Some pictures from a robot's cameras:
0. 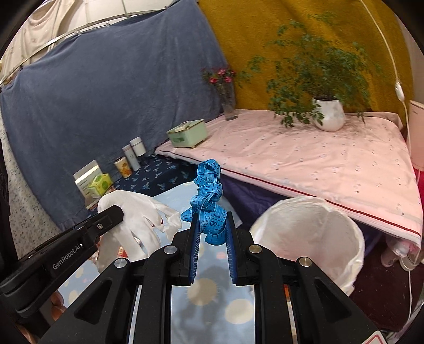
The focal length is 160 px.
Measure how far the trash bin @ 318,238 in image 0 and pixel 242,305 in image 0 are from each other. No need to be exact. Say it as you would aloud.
twenty-seven centimetres
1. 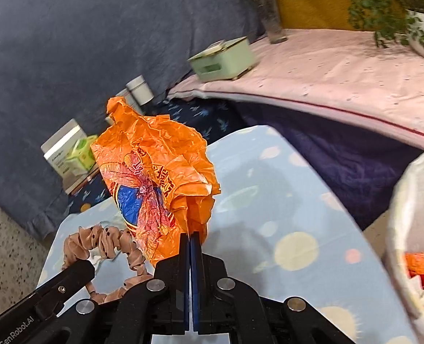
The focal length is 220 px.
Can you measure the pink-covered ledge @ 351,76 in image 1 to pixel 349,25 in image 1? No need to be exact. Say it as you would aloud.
sixty-one centimetres
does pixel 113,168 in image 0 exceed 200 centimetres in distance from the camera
no
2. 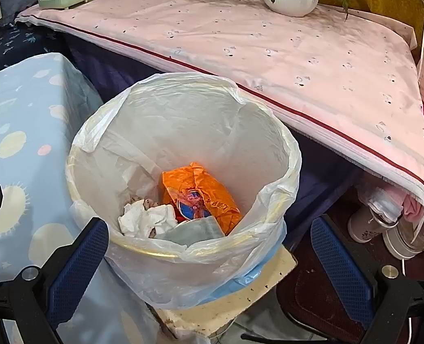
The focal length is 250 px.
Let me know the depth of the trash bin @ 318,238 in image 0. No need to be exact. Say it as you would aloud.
thirty-five centimetres
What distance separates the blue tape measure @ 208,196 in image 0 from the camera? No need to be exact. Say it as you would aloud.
twelve centimetres
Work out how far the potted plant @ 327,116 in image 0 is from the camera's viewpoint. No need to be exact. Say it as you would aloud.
fifty-one centimetres
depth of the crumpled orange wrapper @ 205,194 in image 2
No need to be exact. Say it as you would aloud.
forty-two centimetres
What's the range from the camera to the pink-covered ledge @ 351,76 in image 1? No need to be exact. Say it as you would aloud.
forty-two centimetres
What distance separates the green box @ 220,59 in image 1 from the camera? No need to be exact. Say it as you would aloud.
sixty-three centimetres
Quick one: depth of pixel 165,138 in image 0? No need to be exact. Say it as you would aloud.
one hundred eighteen centimetres
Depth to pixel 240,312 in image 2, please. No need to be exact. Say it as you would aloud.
thirty-eight centimetres
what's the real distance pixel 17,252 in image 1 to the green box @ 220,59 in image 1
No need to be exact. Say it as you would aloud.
one hundred one centimetres
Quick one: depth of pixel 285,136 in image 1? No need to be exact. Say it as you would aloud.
seventy-eight centimetres
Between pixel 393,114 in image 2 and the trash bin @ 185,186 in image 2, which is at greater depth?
the trash bin @ 185,186 in image 2
